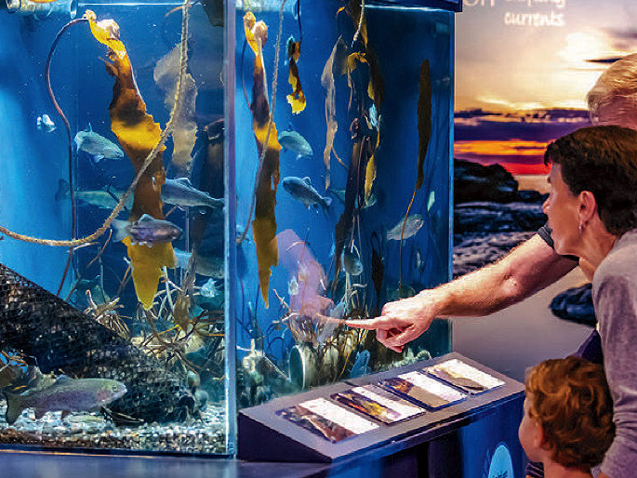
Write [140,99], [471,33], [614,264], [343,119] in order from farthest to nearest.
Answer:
[471,33], [343,119], [140,99], [614,264]

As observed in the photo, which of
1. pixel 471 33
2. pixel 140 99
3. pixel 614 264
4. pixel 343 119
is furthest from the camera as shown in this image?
pixel 471 33

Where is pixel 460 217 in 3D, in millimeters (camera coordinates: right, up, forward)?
(568, 87, 4845)

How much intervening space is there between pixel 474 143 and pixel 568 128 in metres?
0.38

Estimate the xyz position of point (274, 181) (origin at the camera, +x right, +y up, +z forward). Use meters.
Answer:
(-0.10, 0.13, 2.88)

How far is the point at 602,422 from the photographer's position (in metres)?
2.42

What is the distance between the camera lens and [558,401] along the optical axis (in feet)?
7.94

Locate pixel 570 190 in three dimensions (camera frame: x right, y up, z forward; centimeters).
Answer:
(51, 10, 245)

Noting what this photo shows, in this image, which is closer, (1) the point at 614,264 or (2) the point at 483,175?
(1) the point at 614,264

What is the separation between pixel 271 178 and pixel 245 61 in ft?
0.95

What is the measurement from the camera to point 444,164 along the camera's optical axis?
3.78 m

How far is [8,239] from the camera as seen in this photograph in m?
2.87

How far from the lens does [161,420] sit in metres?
2.79

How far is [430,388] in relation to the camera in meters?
3.39

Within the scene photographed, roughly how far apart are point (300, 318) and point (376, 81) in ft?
2.46

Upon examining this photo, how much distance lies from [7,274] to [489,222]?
8.01 ft

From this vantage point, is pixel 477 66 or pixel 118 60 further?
pixel 477 66

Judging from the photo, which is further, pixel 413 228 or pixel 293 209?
pixel 413 228

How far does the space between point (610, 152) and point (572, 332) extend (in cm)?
262

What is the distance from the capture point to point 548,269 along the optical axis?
11.1 feet

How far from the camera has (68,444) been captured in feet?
9.36

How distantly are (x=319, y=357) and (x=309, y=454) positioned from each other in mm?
503

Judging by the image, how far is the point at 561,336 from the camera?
4896 millimetres
